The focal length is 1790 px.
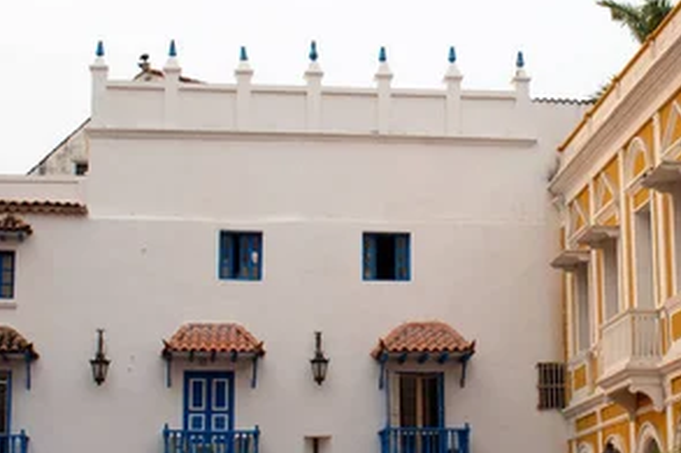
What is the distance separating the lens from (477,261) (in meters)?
35.7

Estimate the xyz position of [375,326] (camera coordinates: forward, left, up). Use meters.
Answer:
(35.24, -0.69, -1.97)

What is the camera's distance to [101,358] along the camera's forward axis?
113 feet

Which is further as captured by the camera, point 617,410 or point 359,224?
point 359,224

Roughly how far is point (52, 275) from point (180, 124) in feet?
12.7

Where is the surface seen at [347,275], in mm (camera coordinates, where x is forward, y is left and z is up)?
(35379, -140, -963)

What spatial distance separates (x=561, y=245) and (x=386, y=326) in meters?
3.95

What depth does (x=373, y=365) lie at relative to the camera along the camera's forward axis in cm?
3504

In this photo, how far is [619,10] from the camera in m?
41.6

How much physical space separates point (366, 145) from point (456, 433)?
6040mm

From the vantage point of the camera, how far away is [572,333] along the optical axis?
34917mm

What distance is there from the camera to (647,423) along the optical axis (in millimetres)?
28067

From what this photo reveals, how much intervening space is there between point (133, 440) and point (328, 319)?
14.5ft

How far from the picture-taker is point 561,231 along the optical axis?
35.9 metres

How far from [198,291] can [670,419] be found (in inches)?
454

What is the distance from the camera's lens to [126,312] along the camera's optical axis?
114ft

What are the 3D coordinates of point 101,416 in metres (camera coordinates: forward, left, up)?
(34.55, 4.57, -3.64)

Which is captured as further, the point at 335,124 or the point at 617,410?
the point at 335,124

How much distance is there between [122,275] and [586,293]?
29.6ft

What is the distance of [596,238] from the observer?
3125 centimetres
